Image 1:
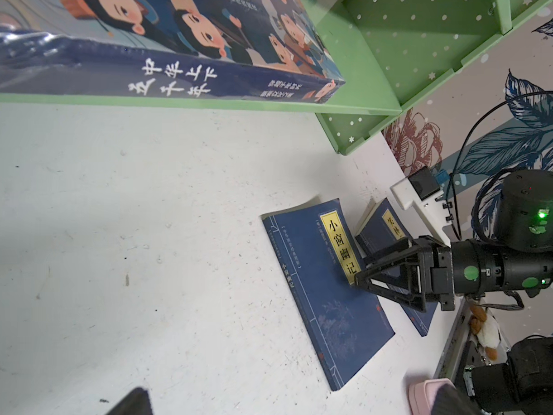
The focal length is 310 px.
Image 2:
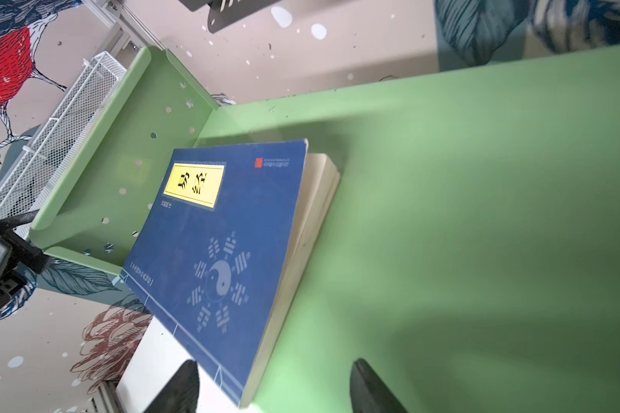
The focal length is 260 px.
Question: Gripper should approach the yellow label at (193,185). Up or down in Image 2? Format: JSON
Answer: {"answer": "up"}

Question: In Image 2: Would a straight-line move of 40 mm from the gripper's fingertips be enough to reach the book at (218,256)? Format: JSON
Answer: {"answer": false}

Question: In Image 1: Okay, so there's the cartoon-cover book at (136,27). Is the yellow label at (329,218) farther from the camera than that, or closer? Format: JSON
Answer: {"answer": "farther"}

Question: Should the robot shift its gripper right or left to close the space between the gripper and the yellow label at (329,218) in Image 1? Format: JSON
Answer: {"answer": "right"}

